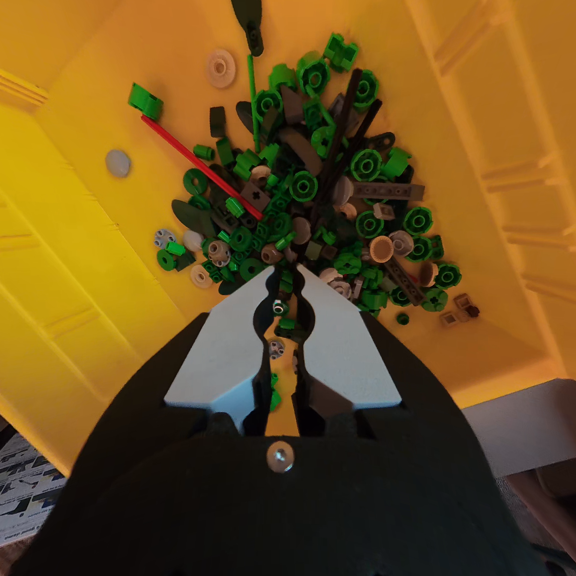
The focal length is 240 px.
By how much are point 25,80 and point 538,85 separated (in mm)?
241

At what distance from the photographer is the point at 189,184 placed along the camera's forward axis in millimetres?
154

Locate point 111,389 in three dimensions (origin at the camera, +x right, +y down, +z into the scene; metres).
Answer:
(-0.092, 0.053, 0.126)

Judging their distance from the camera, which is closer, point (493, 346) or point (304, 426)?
point (493, 346)

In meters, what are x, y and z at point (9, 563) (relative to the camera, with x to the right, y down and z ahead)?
(-2.103, 2.082, 1.826)

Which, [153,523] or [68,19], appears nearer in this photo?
[153,523]

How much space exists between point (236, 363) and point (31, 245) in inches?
5.25

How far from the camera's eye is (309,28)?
126 mm

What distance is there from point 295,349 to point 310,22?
193 mm

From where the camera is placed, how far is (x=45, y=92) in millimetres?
149

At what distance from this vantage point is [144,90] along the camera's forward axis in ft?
0.43

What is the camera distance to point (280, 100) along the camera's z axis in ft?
0.42

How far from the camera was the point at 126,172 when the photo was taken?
15.6 cm

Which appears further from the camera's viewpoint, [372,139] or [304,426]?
[304,426]

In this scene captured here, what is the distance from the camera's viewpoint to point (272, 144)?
13.3cm

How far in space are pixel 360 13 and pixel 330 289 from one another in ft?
0.41

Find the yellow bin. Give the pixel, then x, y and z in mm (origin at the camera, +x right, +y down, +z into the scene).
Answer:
(78, 237), at (-126, -31, 146)

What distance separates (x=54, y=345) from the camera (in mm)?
114
